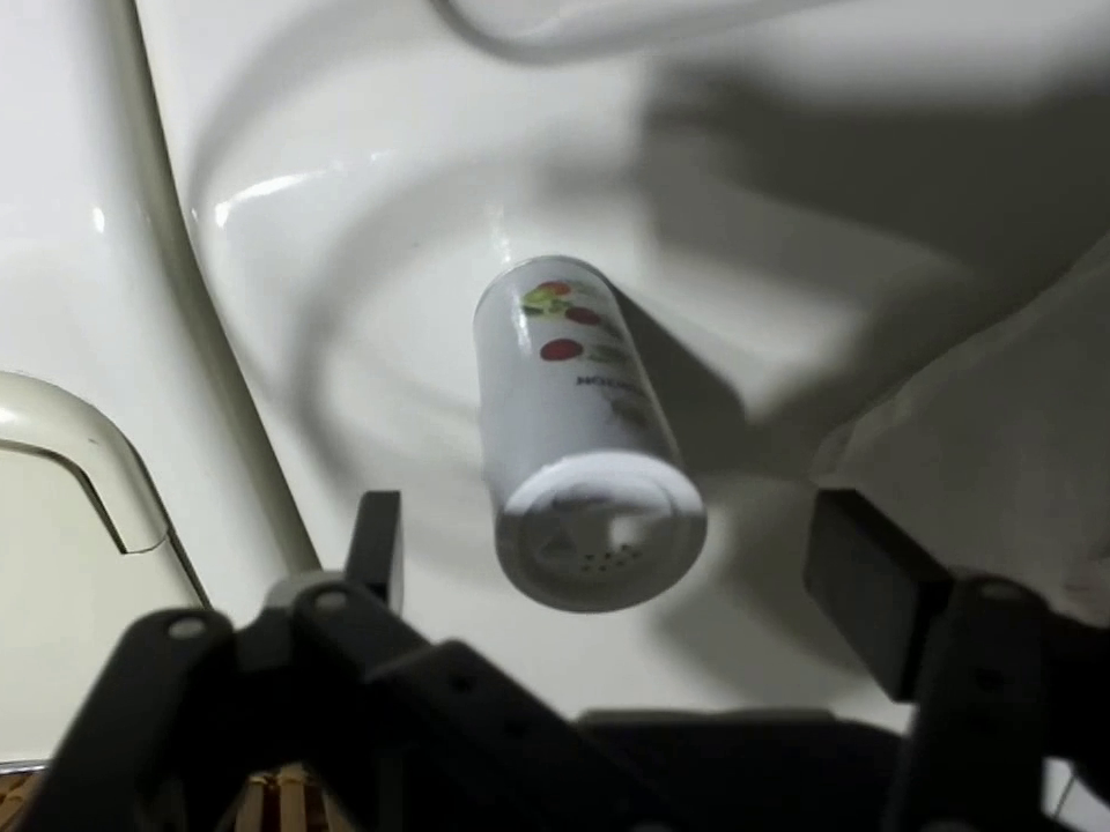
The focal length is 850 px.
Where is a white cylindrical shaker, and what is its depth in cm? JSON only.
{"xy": [600, 512], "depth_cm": 15.4}
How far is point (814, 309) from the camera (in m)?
0.233
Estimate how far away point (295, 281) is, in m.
0.227
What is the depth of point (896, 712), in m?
0.328
